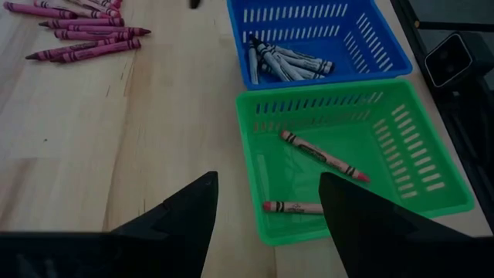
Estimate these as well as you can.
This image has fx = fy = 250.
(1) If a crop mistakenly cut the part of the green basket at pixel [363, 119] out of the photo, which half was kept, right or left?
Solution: left
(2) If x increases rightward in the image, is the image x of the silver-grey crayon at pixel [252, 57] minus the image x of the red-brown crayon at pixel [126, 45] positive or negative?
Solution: positive
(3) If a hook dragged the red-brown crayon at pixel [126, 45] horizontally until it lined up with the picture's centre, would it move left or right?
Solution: right
